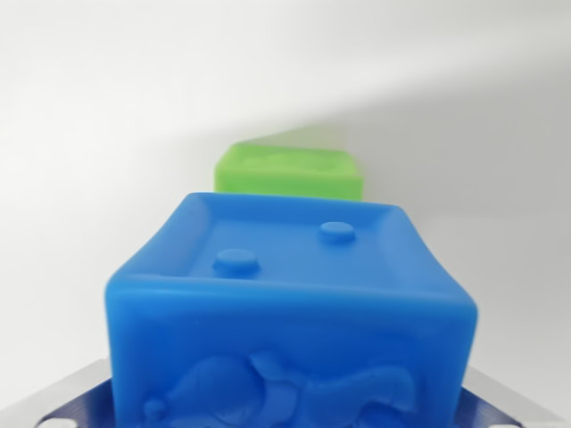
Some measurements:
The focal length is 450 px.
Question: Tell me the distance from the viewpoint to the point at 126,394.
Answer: I'd say 3.0 in.

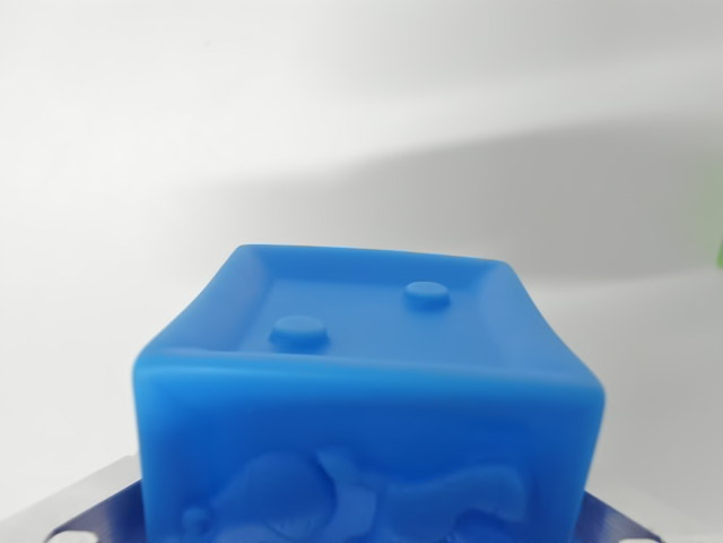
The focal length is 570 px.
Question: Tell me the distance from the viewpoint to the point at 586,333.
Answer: I'd say 9.4 in.

